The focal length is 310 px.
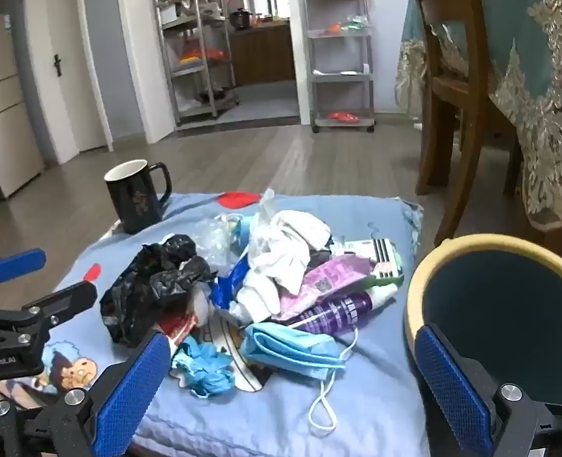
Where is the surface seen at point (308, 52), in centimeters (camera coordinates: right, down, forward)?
(14.6, -99.3, 151.7)

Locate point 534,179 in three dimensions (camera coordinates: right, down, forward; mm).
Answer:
(346, -73, 310)

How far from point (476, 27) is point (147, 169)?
65.3cm

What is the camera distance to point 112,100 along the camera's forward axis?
1932mm

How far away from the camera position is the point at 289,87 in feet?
10.281

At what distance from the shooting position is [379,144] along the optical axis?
4.579 feet

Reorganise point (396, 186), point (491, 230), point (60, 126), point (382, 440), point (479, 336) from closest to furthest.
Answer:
point (382, 440) → point (479, 336) → point (491, 230) → point (396, 186) → point (60, 126)

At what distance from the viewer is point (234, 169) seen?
1.333 m

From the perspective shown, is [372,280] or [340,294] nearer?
[340,294]

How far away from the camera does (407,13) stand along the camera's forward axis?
0.766 meters

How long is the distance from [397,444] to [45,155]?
3.298 m

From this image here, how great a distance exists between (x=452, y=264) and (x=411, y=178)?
0.824 metres

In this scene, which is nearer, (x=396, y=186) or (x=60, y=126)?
(x=396, y=186)

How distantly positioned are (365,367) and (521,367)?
0.313 meters

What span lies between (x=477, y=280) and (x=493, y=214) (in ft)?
2.104

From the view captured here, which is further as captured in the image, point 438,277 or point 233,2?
point 233,2

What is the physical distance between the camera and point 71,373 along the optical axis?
25.6 centimetres

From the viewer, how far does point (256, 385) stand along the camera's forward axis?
0.252 m

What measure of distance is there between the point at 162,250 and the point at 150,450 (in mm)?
204

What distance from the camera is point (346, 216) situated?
0.458m

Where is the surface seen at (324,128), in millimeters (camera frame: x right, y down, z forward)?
(248, -578, 1691)

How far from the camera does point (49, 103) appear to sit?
2.045 m

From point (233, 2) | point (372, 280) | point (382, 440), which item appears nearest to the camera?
point (382, 440)
